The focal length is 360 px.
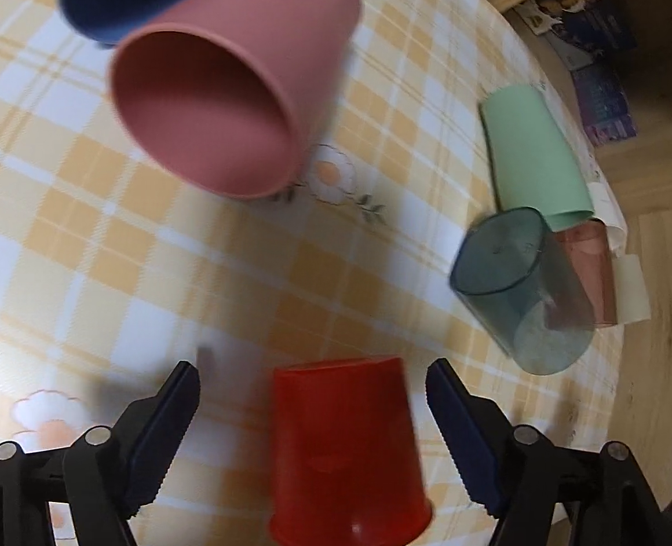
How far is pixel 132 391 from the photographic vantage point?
0.361ft

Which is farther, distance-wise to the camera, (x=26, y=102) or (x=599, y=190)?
(x=599, y=190)

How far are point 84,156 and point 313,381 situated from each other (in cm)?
11.7

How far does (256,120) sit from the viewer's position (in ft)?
0.427

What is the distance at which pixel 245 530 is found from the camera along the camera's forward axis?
0.125m

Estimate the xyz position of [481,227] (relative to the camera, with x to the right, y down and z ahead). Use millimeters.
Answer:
(90, -28, 207)

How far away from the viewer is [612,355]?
0.444m

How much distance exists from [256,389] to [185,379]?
0.050m

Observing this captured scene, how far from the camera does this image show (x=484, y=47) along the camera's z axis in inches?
11.21

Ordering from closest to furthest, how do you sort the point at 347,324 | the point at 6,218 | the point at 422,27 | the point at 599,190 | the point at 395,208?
the point at 6,218
the point at 347,324
the point at 395,208
the point at 422,27
the point at 599,190

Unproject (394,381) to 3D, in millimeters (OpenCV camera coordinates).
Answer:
(19, 34, 108)

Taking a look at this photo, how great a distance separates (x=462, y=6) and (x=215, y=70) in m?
0.312

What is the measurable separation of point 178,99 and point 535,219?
0.181 metres

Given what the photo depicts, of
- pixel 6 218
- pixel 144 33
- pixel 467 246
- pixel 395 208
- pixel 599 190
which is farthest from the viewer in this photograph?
pixel 599 190

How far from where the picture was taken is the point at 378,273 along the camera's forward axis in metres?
0.175

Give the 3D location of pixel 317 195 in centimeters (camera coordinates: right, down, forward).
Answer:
(-0.8, -3.5, 16.0)

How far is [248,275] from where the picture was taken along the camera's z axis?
13.9cm

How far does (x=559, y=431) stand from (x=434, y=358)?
249 mm

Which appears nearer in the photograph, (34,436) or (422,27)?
(34,436)

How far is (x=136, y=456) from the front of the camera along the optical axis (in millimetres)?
60

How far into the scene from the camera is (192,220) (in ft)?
0.421

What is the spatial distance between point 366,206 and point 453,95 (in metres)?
0.136

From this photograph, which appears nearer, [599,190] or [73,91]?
[73,91]
